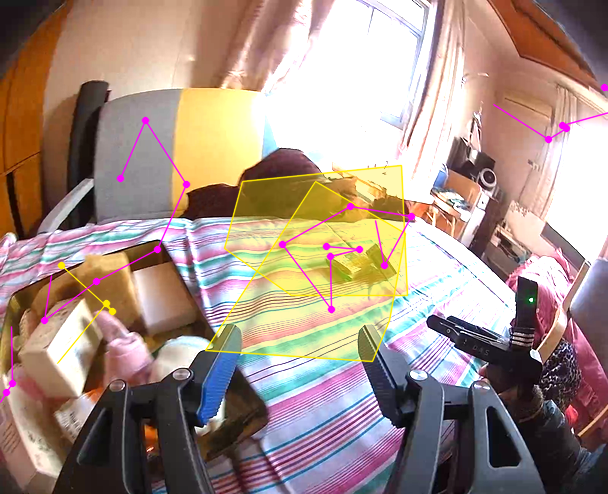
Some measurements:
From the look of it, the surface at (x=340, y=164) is 1337 mm from the camera.
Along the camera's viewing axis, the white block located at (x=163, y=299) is 225 mm out.
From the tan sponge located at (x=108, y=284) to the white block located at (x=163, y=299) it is 67 mm.
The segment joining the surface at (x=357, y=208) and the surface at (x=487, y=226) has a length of 2476 mm.
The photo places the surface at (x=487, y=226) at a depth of 2023 mm.
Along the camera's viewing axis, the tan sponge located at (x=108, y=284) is 176 mm out.
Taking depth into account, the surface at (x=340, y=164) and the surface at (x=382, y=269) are 1120 mm apart.
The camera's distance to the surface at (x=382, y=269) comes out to 422 mm.
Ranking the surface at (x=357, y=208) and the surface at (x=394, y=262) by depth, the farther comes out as the surface at (x=357, y=208).
